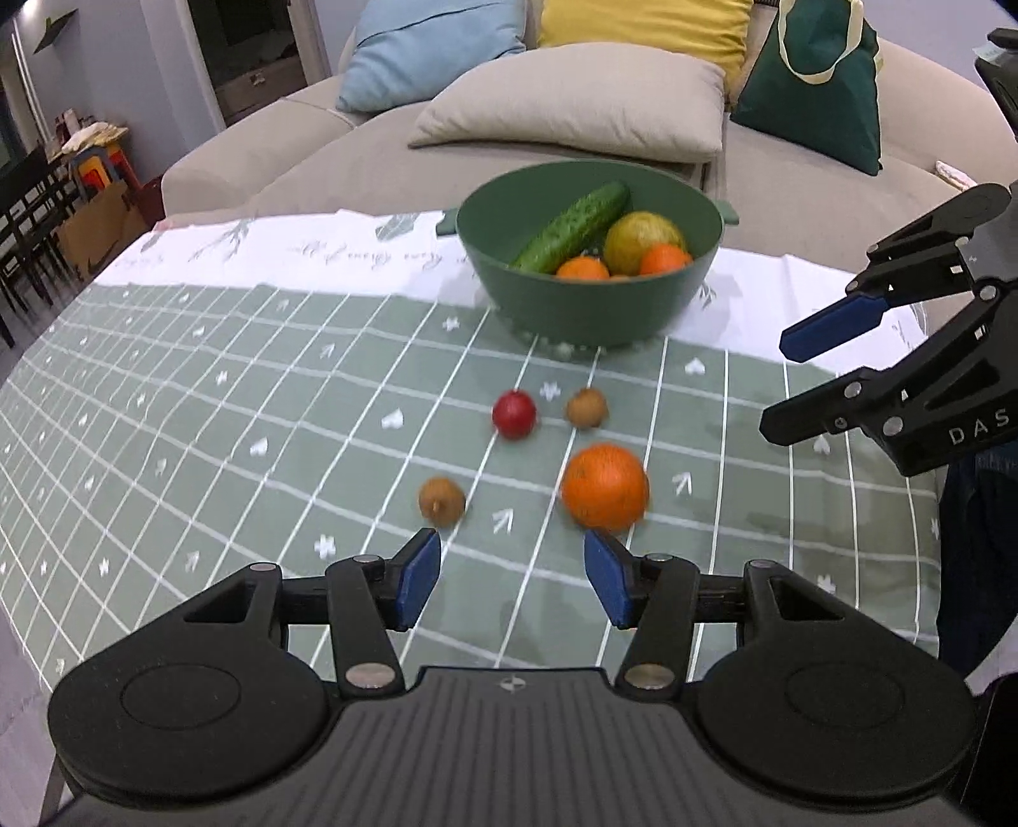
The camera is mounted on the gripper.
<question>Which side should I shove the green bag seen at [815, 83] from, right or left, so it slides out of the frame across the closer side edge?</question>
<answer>left</answer>
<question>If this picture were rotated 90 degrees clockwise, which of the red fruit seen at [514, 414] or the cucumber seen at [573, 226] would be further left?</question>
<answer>the red fruit</answer>
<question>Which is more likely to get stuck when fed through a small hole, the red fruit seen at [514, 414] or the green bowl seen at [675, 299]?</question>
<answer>the green bowl</answer>
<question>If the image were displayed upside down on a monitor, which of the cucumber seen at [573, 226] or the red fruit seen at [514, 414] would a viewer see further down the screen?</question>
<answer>the cucumber</answer>
